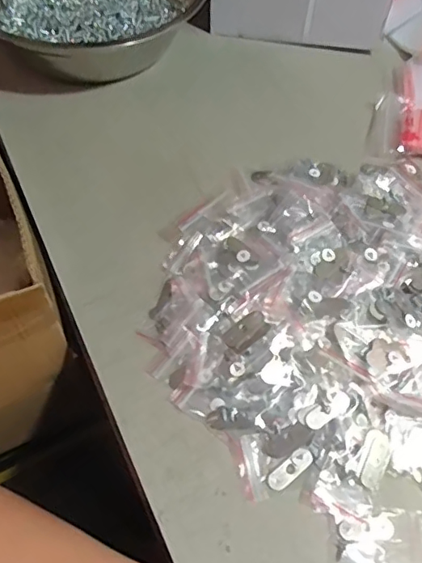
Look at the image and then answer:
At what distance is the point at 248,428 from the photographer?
1.177 ft

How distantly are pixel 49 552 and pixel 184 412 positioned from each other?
0.110 m

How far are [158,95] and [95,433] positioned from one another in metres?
0.381

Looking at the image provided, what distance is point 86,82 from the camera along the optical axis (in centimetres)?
51.1

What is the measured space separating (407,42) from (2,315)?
497 mm

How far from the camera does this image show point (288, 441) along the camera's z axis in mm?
351

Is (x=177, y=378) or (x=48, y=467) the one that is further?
(x=48, y=467)

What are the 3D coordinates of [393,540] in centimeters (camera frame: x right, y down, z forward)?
(11.0, 15.6, 32.7)

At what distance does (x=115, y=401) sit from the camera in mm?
366

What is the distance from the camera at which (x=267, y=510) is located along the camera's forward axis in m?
0.336

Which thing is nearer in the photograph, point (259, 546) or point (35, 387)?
point (259, 546)

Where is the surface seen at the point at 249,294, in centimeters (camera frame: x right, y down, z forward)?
(2.8, 0.9, 39.1)

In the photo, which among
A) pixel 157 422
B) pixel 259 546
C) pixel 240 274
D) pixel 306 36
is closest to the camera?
pixel 259 546

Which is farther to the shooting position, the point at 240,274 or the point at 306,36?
the point at 306,36

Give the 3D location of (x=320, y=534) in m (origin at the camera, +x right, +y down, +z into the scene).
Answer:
(0.066, 0.152, 0.328)

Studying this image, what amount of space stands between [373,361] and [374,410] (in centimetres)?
3.2

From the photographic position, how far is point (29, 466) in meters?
0.617

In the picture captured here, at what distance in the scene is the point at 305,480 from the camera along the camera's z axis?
1.122ft

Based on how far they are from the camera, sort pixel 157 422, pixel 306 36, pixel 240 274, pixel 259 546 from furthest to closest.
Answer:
pixel 306 36 → pixel 240 274 → pixel 157 422 → pixel 259 546

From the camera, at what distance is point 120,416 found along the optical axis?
0.361m

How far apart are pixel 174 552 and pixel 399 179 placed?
347mm

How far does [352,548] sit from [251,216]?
242 millimetres

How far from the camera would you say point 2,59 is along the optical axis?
0.494m
